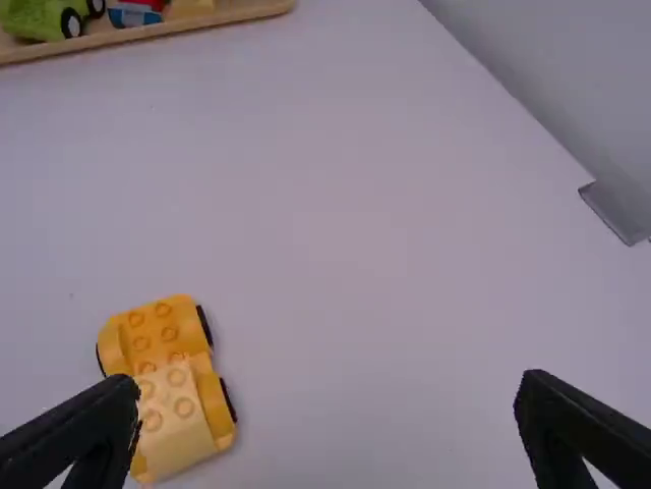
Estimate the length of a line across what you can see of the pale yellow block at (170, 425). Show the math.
Real size ~ 5.0 cm
Opposite edges: (153, 372), (184, 469)
Size in pixels = sqrt((184 - 153)**2 + (469 - 372)**2) = 102 px
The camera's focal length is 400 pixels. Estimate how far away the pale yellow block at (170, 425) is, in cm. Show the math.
Depth = focal length * real size / size in pixels = 400 * 5.0 / 102 = 19.6 cm
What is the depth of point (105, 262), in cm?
27.4
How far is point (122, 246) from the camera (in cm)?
28.2
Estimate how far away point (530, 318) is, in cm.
29.1
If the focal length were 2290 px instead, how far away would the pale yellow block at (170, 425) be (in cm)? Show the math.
Depth = focal length * real size / size in pixels = 2290 * 5.0 / 102 = 112.3 cm
